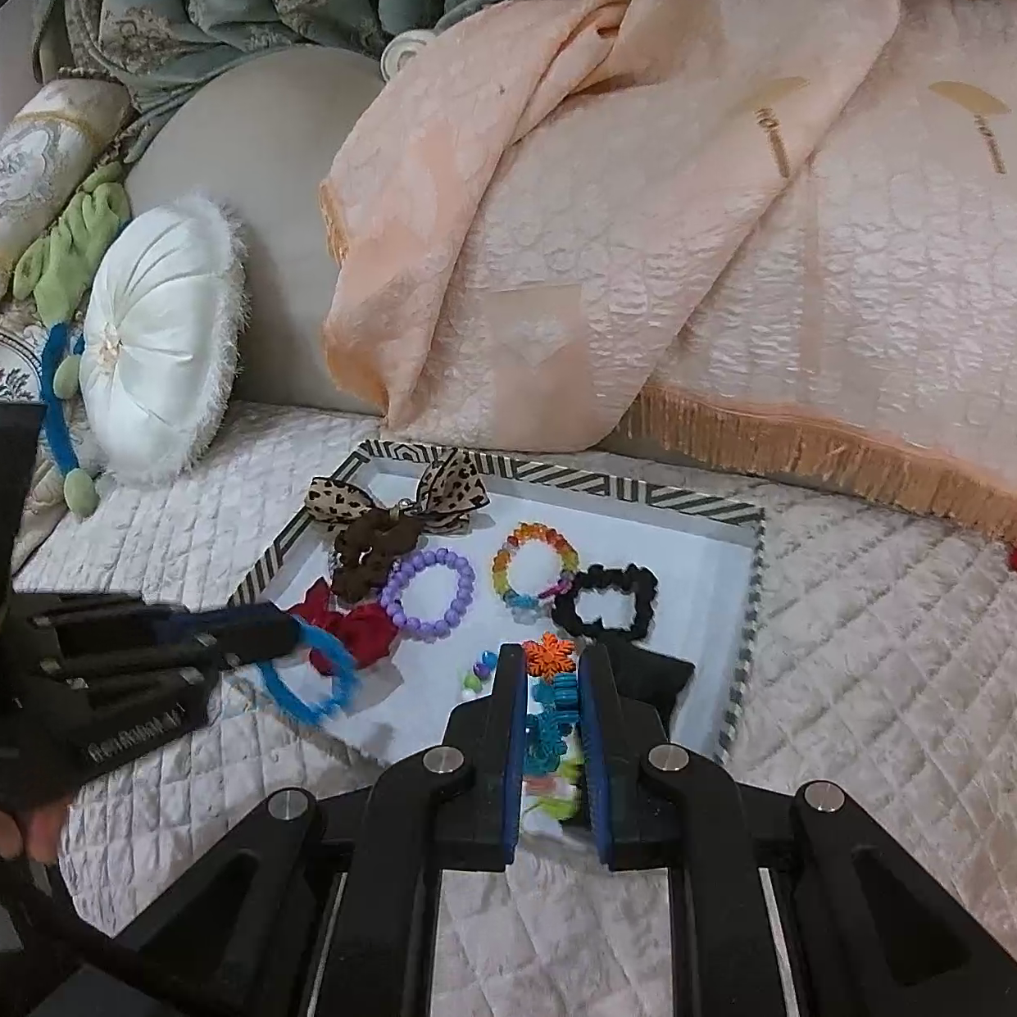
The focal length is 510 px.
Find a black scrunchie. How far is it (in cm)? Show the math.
Pixel: (634, 582)
Edge pixels: (554, 599), (653, 603)
Size in the image = sqrt((653 - 554)**2 + (603 - 599)**2) = 99 px
True size ~ 6.1 cm
Distance = focal length * true size / size in the image = 510 * 6.1 / 99 = 31.4 cm
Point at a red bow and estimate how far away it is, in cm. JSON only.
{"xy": [365, 630], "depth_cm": 30.0}
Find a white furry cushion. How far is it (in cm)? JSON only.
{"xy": [165, 315], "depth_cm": 41.4}
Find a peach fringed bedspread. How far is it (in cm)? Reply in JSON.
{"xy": [780, 212], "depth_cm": 24.1}
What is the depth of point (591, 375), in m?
0.350
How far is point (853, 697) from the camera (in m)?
0.244
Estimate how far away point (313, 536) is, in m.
0.382
